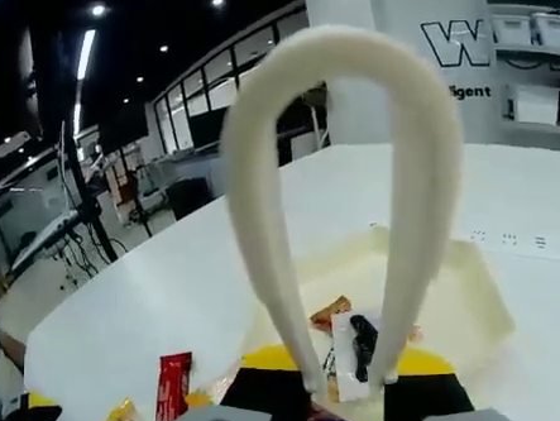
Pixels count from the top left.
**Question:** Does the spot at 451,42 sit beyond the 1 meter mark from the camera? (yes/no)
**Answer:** yes

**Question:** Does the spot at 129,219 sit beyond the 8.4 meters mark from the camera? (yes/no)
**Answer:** no

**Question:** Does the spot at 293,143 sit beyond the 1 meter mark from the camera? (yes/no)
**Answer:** yes

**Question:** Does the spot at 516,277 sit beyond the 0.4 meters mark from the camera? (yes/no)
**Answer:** no

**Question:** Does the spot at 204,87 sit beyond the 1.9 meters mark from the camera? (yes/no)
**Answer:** yes

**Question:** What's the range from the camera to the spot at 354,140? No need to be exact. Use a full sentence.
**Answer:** The camera sees the spot at 354,140 at a depth of 2.4 meters.

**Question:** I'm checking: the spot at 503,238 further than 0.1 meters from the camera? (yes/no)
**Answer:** yes

